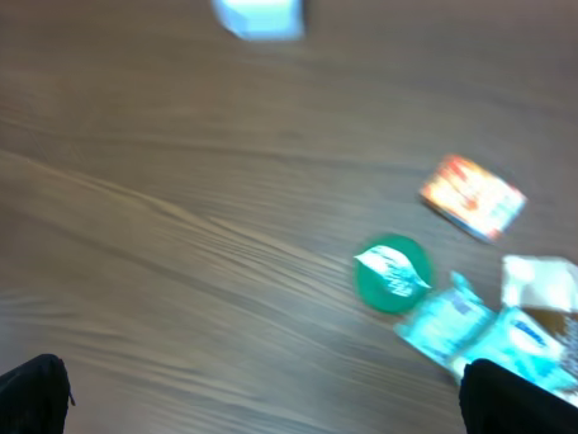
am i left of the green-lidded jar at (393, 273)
yes
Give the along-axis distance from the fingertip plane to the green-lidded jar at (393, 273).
217 mm from the fingertips.
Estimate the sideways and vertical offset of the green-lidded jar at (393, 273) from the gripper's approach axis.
Move the gripper 101 mm to the right and 102 mm down.
